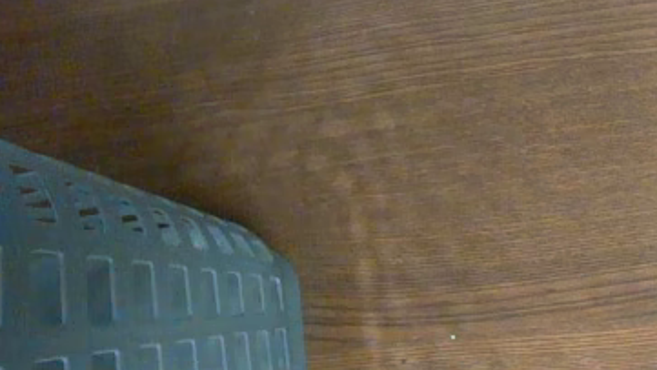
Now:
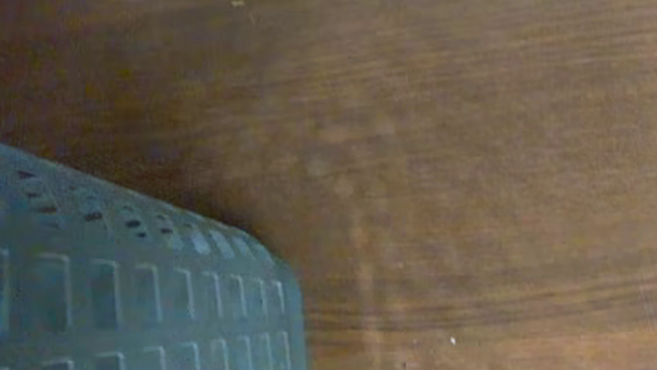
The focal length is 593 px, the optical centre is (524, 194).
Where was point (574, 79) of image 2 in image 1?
[575, 74]
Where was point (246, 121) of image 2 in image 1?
[245, 115]
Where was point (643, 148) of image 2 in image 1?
[645, 144]
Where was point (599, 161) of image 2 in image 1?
[600, 156]
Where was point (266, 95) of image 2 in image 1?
[265, 89]
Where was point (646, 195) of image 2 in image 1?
[648, 192]
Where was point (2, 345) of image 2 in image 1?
out of view
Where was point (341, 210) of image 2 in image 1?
[340, 205]
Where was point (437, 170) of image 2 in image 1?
[437, 165]
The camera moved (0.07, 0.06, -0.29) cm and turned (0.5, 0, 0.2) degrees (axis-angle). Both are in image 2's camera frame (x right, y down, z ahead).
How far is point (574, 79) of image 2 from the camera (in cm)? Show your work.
Match in image 1: (575, 74)
Lens distortion: small
Corrected for the turn = (575, 74) rotated by (-0.5, 0, -0.2) degrees = (575, 79)
Shift in x = 575 - 574 = 1 px, too small to triangulate
Depth by eye ≈ 40.4 cm
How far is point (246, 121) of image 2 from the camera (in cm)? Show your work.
Match in image 1: (245, 115)
Lens distortion: small
Corrected for the turn = (245, 115) rotated by (-0.5, 0, -0.2) degrees = (245, 121)
Shift in x = 245 - 246 = -1 px, too small to triangulate
Depth by eye ≈ 44.1 cm
